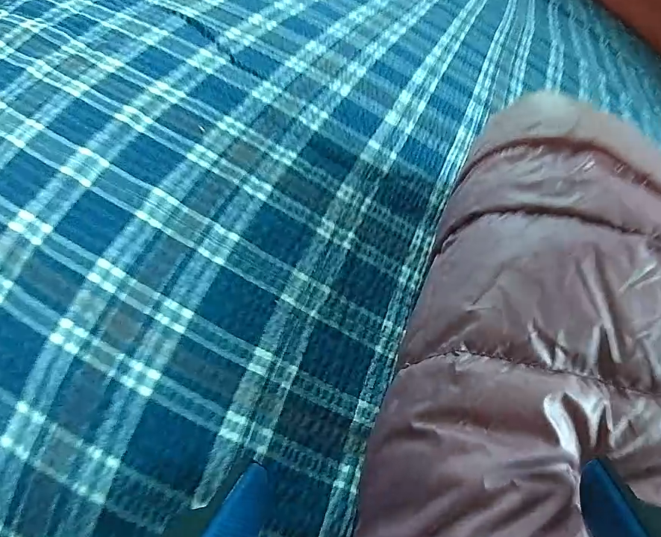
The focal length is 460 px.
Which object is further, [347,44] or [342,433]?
[347,44]

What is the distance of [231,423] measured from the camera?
138 millimetres

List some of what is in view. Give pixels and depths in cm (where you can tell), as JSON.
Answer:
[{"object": "shiny pink quilted puffer jacket", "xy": [559, 339]}, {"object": "blue plaid sheet", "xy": [89, 175], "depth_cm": 16.2}]

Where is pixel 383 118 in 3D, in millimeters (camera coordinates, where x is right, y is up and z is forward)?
(26, 83, 243)

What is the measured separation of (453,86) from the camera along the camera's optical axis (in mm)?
293

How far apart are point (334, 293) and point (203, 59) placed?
0.475 ft

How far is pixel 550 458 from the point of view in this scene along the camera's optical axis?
0.327 feet

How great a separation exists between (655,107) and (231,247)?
2.183ft

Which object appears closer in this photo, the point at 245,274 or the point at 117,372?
the point at 117,372

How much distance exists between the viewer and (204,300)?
15.6 centimetres

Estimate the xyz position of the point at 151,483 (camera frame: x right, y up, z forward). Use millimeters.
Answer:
(-56, -60, 120)

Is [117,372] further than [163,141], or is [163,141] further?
[163,141]

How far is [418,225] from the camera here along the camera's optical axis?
213 millimetres

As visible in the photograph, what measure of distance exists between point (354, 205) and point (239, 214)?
0.053 m

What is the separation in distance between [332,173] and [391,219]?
1.35 inches

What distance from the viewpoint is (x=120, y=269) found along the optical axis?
0.149m

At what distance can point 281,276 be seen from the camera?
0.172m

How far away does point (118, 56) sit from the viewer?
0.199 m
